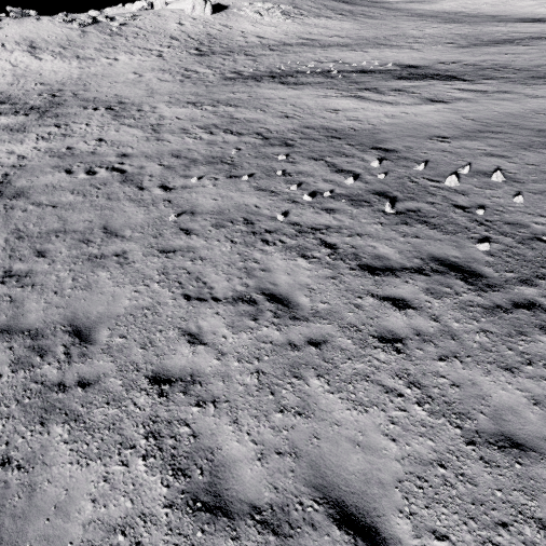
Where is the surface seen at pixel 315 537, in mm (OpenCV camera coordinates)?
(490, 3100, 3945)

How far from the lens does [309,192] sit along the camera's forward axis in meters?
11.4

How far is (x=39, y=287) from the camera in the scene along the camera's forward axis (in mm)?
7946

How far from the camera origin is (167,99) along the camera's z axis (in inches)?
926

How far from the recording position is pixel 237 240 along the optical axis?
365 inches

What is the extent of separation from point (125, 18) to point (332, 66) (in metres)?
33.0

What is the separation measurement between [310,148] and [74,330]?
38.2ft

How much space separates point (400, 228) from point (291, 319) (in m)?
4.50

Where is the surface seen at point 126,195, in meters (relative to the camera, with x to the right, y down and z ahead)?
(-5.14, -2.68, 11.89)

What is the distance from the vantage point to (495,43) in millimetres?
35456

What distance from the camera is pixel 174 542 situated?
3900mm

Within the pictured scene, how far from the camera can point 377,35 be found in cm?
4439

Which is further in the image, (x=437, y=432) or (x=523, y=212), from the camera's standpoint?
(x=523, y=212)

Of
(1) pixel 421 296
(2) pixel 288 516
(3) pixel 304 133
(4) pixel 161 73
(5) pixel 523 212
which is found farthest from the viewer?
(4) pixel 161 73

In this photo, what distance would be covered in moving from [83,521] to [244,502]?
204 centimetres

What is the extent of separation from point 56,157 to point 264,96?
44.3 feet

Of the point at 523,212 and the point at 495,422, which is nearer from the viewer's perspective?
the point at 495,422

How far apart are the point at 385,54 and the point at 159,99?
23377 mm

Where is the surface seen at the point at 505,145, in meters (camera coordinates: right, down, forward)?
(8.82, -4.84, 14.05)

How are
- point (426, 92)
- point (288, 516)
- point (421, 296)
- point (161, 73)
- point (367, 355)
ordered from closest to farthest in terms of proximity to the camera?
point (288, 516) < point (367, 355) < point (421, 296) < point (426, 92) < point (161, 73)

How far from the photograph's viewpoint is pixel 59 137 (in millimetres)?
17690

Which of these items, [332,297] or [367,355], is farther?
[332,297]

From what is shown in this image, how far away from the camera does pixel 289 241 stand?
9131mm
